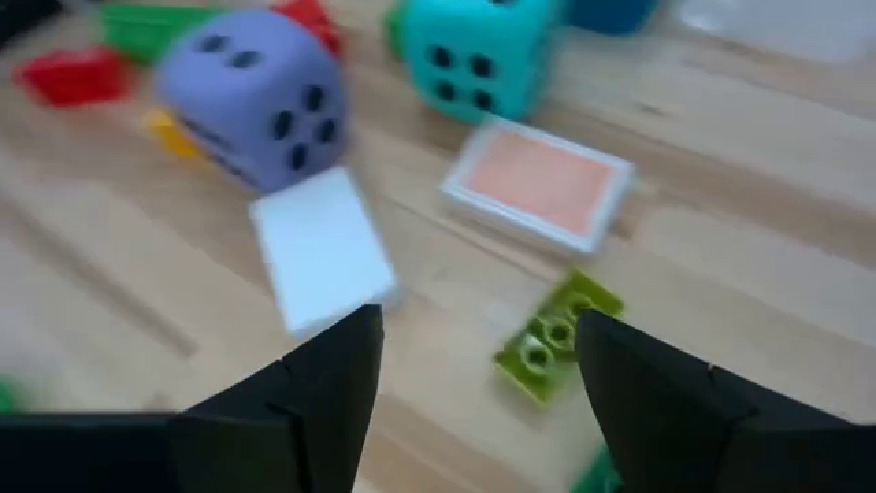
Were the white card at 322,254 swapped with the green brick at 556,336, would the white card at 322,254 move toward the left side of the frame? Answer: no
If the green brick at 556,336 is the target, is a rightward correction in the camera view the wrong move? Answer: no
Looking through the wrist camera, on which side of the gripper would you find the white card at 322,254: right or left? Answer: left
